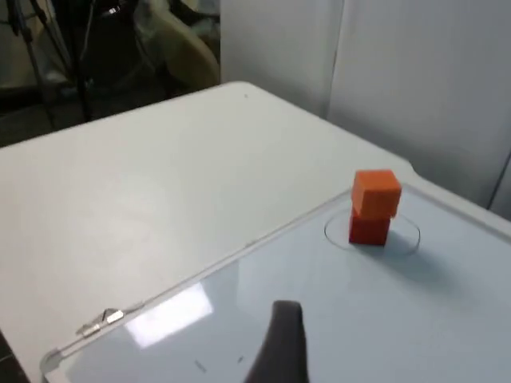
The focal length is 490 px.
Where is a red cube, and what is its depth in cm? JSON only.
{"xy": [369, 229], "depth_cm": 65.7}
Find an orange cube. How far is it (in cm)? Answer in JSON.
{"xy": [375, 191], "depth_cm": 61.6}
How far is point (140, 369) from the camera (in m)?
0.509
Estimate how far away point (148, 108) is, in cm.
102.1
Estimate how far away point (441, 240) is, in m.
0.694
